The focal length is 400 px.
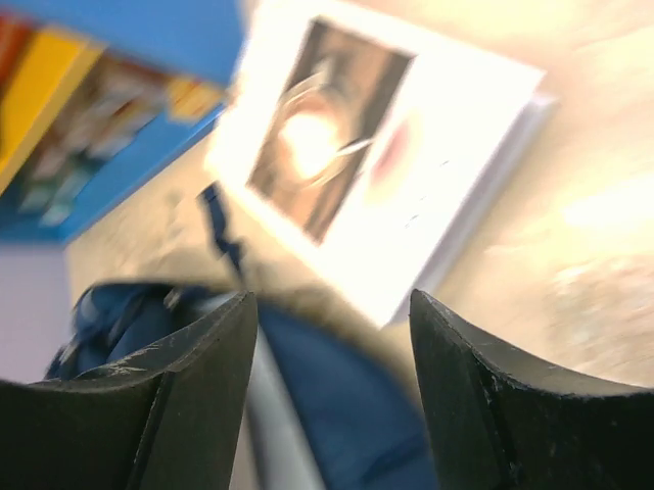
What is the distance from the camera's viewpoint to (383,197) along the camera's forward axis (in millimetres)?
240

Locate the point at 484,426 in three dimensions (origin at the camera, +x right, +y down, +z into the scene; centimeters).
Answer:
(2.7, 3.2, 7.2)

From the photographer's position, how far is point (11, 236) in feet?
1.999

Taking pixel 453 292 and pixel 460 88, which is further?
pixel 453 292

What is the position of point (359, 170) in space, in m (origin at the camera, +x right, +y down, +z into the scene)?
(0.015, -0.050, 0.250)

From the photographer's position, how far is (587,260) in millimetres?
211

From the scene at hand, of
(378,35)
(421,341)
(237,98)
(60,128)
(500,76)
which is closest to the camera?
(421,341)

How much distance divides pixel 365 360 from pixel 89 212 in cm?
51.7

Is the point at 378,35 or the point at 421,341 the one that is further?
the point at 378,35

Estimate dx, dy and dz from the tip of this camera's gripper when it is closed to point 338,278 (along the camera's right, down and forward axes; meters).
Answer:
(0.004, 0.000, 0.114)

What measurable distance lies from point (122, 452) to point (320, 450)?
8.89 inches

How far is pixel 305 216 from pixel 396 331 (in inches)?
4.04

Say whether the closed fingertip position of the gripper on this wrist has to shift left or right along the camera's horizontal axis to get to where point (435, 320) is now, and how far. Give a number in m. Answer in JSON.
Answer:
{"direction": "right", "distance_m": 0.029}

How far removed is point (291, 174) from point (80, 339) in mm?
263

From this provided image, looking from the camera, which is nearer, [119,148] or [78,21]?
[78,21]

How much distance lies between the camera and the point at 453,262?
0.256m

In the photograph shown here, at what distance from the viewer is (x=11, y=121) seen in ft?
1.234

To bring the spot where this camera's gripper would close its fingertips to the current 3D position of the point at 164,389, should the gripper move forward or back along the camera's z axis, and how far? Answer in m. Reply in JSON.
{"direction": "back", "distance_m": 0.081}

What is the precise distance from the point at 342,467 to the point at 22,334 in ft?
2.077

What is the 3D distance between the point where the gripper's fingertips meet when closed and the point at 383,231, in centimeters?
10.1

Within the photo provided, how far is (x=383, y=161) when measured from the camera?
0.239 meters

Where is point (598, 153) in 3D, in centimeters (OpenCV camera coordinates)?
(13.7, -5.1, 20.7)

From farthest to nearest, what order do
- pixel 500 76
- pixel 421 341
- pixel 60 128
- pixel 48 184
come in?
pixel 48 184, pixel 60 128, pixel 500 76, pixel 421 341

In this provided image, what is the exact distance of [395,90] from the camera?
232 mm

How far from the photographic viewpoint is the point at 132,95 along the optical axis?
1.358 feet

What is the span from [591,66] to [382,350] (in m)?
0.212

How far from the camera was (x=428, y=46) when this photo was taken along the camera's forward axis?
0.219m
